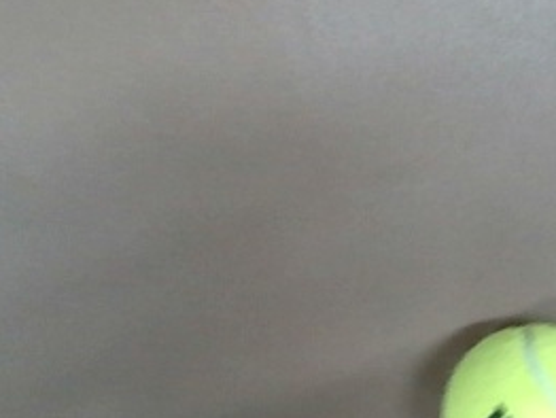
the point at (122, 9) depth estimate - 30 cm
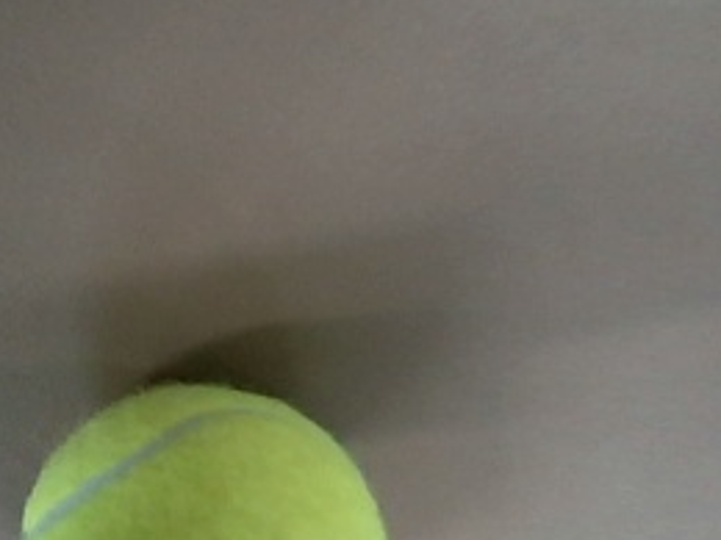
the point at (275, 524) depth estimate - 16 cm
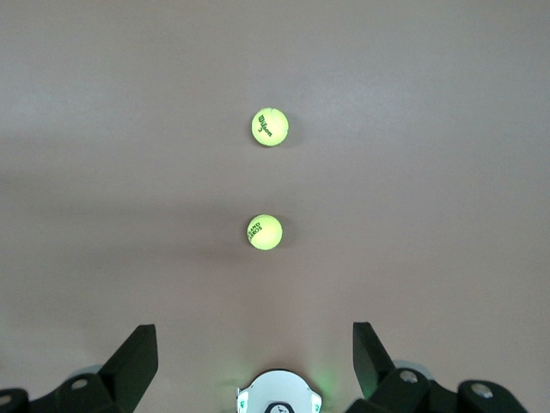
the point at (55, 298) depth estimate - 72 cm
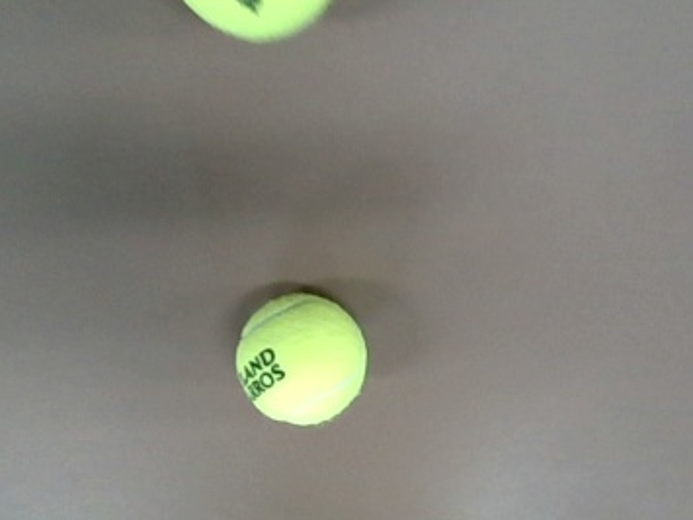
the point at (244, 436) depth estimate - 47 cm
